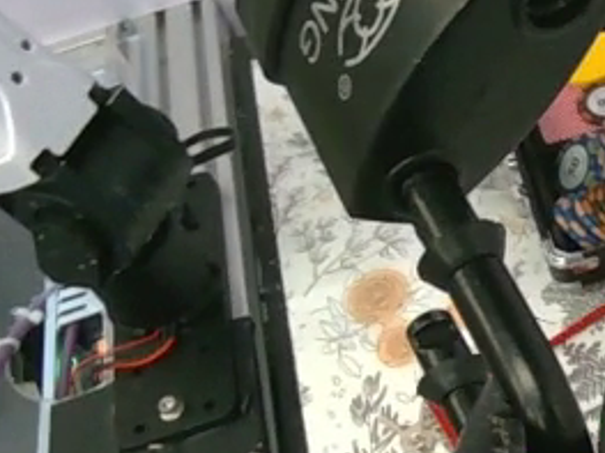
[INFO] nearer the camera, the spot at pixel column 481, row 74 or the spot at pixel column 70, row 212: spot at pixel column 481, row 74
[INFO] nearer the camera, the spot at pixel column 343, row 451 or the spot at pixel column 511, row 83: spot at pixel column 511, row 83
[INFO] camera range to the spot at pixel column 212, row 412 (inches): 23
